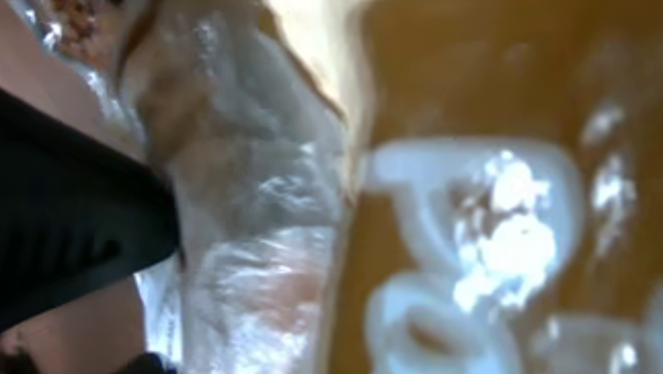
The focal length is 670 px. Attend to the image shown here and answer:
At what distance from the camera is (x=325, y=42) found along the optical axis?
0.114 m

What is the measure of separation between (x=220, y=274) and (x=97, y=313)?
206 millimetres

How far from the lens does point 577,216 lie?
0.075 m

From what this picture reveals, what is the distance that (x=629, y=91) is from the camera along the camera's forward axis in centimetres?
7.2

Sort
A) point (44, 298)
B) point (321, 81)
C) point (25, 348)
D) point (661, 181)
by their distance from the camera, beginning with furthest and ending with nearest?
1. point (25, 348)
2. point (44, 298)
3. point (321, 81)
4. point (661, 181)

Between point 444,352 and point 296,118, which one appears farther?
point 296,118

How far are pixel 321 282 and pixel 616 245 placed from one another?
0.057 metres

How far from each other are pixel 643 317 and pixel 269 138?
75mm

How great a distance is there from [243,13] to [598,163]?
0.077 meters

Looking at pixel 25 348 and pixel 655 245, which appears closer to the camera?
pixel 655 245

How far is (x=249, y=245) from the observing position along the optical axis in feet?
0.418

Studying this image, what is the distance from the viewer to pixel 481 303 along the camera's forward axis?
0.275ft

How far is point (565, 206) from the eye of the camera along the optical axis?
0.076m

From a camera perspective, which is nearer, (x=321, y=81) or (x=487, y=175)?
(x=487, y=175)

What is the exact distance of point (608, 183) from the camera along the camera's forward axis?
0.240ft

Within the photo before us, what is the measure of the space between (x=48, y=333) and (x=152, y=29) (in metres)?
0.318

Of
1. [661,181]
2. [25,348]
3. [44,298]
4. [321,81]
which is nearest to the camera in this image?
[661,181]

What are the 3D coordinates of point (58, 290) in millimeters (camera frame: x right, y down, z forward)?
(-54, 21, 144)

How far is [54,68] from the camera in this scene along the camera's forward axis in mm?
297

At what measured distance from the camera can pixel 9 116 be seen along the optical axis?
12.9 cm

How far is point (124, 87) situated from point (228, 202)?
38 millimetres

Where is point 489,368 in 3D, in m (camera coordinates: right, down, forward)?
(0.020, 0.023, 0.083)

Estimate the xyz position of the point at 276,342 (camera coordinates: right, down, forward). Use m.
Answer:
(-0.009, 0.027, 0.122)
